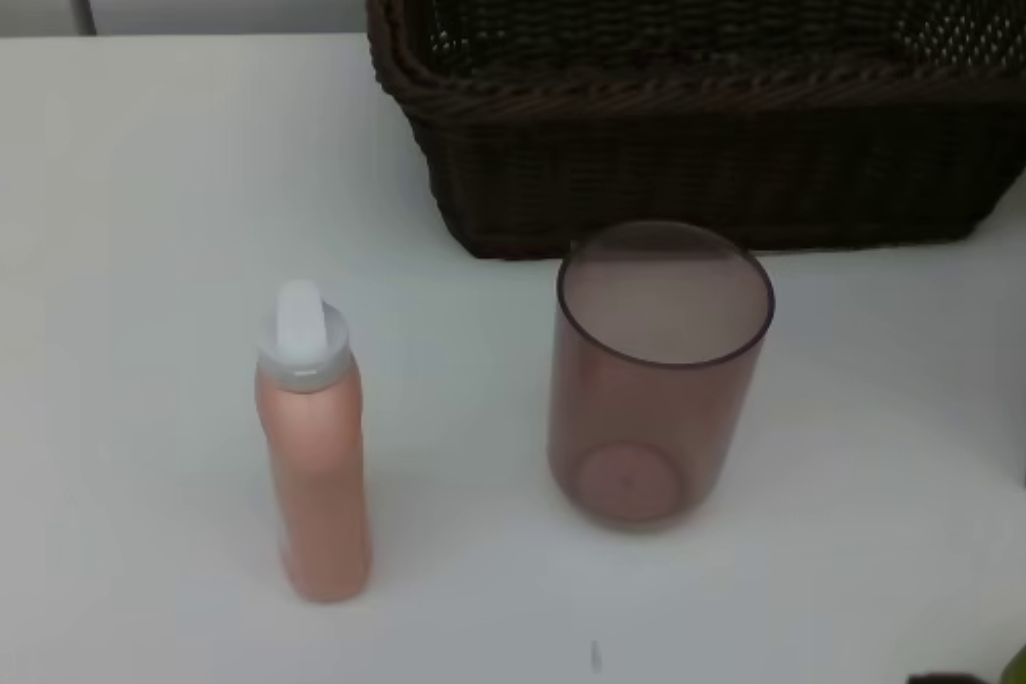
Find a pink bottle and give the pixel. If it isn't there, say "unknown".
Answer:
(x=317, y=457)
